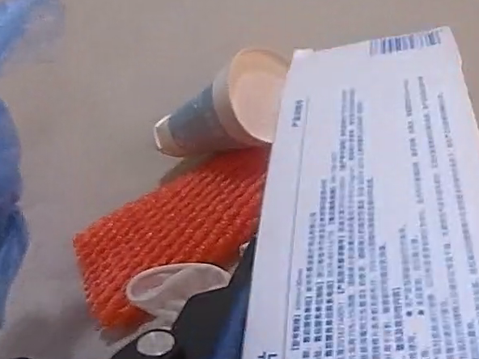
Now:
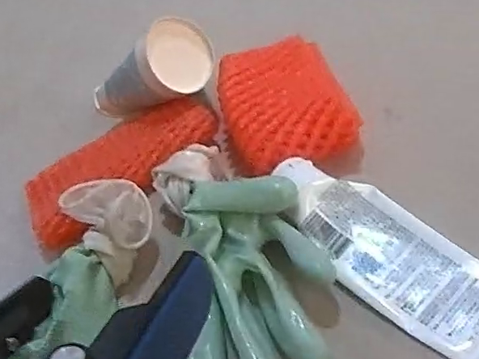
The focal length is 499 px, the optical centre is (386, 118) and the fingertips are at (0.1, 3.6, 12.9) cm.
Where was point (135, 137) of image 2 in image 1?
[211, 194]
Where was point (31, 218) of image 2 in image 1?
[82, 283]
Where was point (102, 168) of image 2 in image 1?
[172, 234]
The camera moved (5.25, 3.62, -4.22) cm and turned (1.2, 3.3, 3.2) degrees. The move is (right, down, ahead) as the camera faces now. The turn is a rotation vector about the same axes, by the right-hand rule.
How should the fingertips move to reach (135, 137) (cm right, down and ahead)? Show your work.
Same point in image 1: (211, 194)
Lens distortion: noticeable, but triangulation still works here
Corrected for the turn = (211, 194) rotated by (-1.2, -3.3, -3.2) degrees = (182, 217)
Shift in y = 217 − 137 = 80 px
Pixels from centre = 217 − 118 = 99 px
Depth = (focal length × move down − pixels from centre × move ahead) ÷ shift = (499 × 3.62 − 99 × (-4.22)) ÷ 80 = (1806.38 − (-417.78)) ÷ 80 = 2224.16 ÷ 80 = 27.8 cm
Right of the camera ≈ -15.3 cm
Down from the camera ≈ 1.2 cm
Offset = (right, down, depth) − fingertips = (-15.3, 1.2, 27.8) − (0.1, 3.6, 12.9) = (-15.4, -2.4, 14.9) cm
Is that point where the fingertips would close? no
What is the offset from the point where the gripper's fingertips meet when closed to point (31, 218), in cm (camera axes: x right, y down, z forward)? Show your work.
Same point in image 1: (82, 283)
Lens distortion: too large to triangulate
Estimated depth ≈ 23.4 cm
Right of the camera ≈ -20.9 cm
Down from the camera ≈ 5.9 cm
Offset = (right, down, depth) − fingertips = (-20.9, 5.9, 23.4) − (0.1, 3.6, 12.9) = (-21.0, 2.3, 10.5) cm
Is that point where the fingertips would close? no
